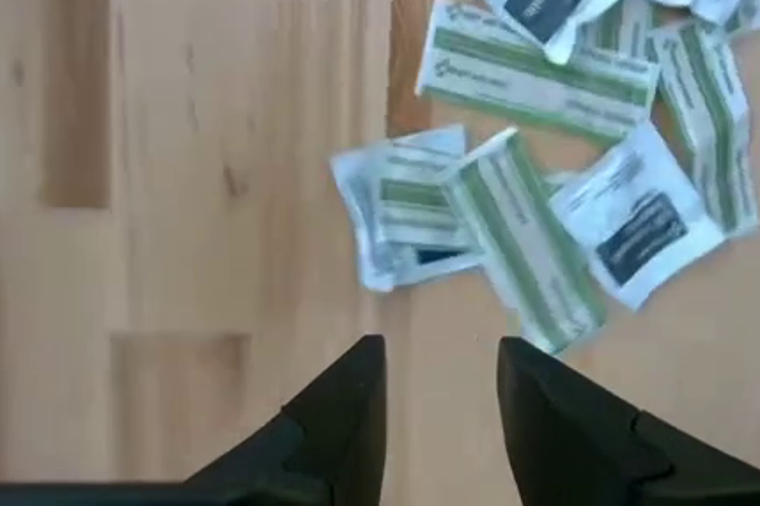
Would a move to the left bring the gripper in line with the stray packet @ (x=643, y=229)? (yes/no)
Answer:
no
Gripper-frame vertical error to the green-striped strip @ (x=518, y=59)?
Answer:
5.6 cm up
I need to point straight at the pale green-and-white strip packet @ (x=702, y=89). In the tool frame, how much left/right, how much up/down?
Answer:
10.5 cm right, then 4.6 cm up
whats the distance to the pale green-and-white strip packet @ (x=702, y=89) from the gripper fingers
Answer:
17.3 cm
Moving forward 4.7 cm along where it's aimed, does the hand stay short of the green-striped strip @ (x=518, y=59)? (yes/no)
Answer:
yes
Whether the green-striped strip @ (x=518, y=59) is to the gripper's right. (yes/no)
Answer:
yes
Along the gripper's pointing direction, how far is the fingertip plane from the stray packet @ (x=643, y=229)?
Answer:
11.4 cm
